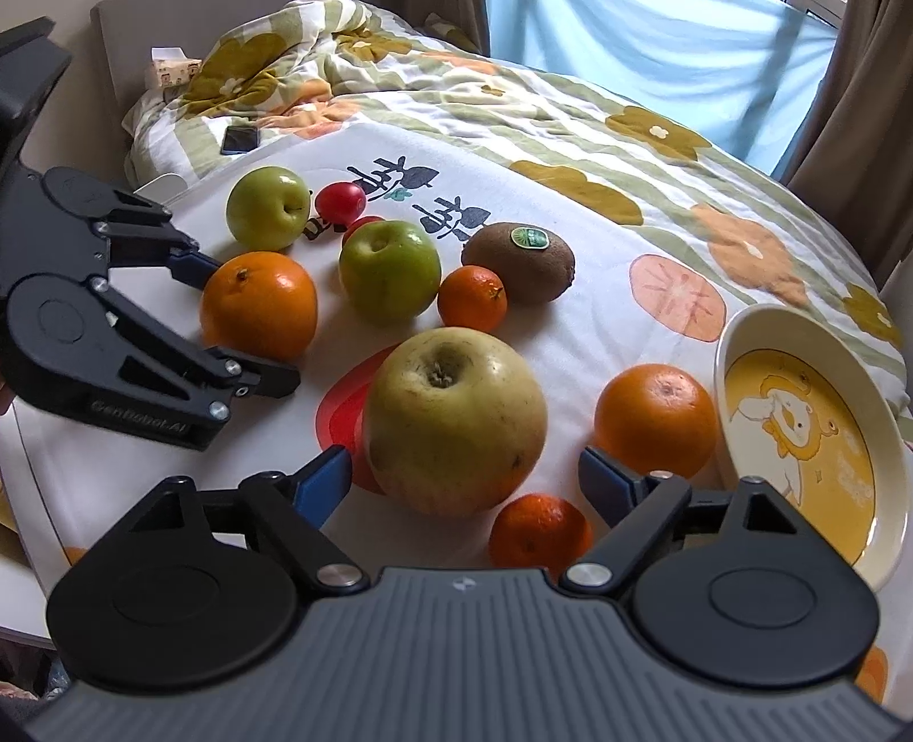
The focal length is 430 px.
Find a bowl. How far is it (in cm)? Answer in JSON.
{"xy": [806, 421], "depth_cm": 21.0}
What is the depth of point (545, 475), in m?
0.184
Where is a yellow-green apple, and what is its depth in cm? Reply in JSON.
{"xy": [455, 421], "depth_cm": 13.3}
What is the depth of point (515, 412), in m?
0.137
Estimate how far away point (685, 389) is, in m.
0.167
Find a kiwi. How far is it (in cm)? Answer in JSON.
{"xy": [534, 263], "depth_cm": 22.3}
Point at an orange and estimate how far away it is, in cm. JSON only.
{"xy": [258, 307], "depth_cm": 16.9}
